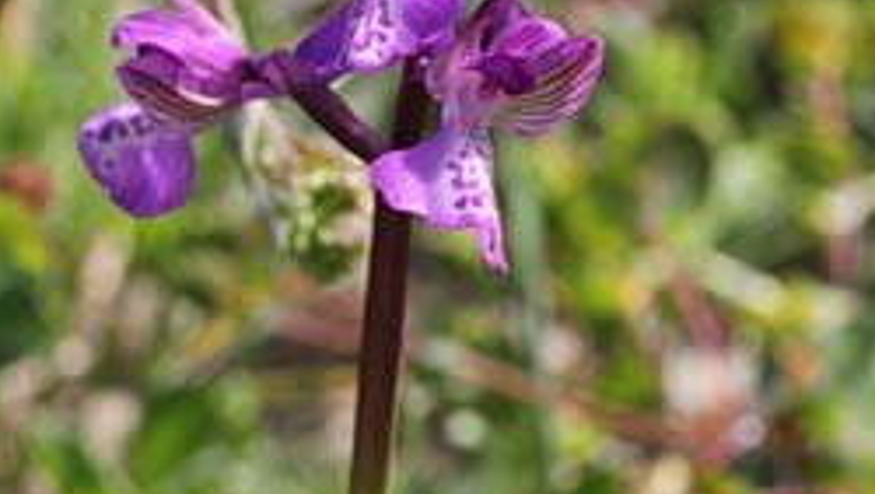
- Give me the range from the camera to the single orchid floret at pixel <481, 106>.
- 31.2 centimeters.
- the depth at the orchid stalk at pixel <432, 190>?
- 30.2 centimeters.
